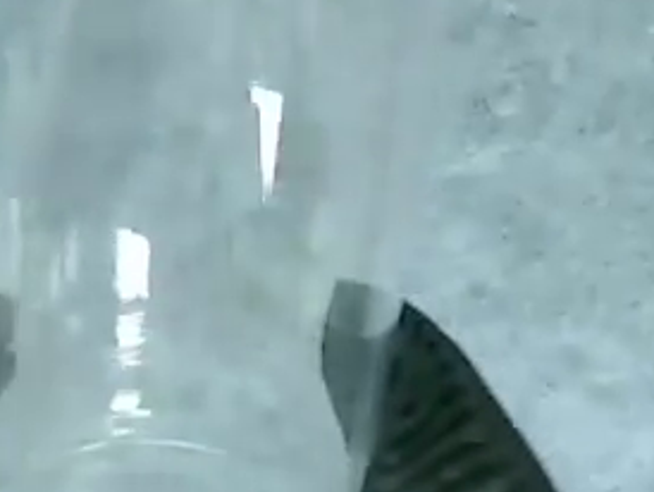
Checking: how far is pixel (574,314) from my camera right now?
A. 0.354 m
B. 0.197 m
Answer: B
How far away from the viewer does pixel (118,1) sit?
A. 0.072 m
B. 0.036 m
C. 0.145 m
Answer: C
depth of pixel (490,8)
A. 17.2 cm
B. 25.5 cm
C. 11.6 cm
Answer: A
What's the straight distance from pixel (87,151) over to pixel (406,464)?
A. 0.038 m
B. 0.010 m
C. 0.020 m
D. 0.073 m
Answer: D
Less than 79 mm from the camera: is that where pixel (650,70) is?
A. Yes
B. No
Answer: B
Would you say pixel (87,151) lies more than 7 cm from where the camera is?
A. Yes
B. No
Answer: A
